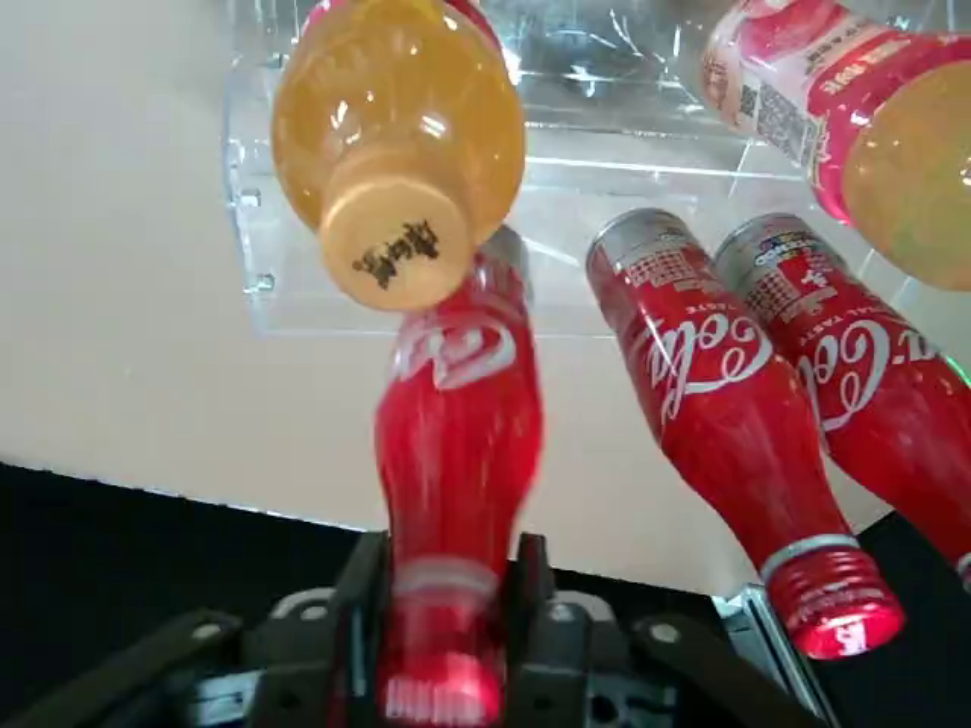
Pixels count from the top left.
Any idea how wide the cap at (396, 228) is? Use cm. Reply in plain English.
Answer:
The cap at (396, 228) is roughly 2.8cm across.
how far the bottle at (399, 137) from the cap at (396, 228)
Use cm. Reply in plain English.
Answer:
The 3D distance between the bottle at (399, 137) and the cap at (396, 228) comes to 2.0cm.
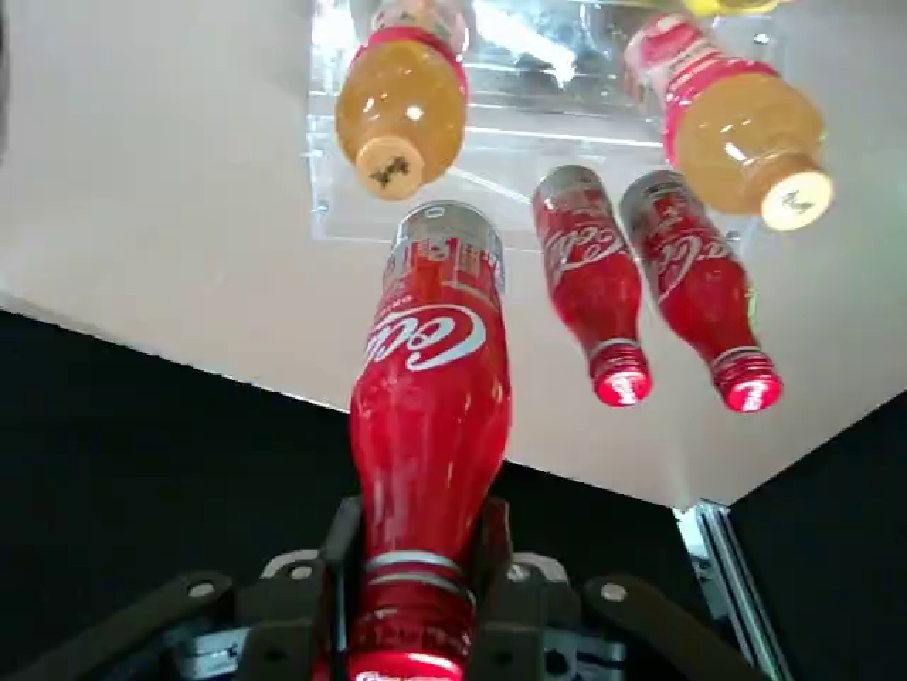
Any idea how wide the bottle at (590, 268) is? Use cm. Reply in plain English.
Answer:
The bottle at (590, 268) is roughly 4.8cm across.
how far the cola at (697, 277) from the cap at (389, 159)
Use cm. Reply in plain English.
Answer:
The 3D distance between the cola at (697, 277) and the cap at (389, 159) comes to 17.9cm.
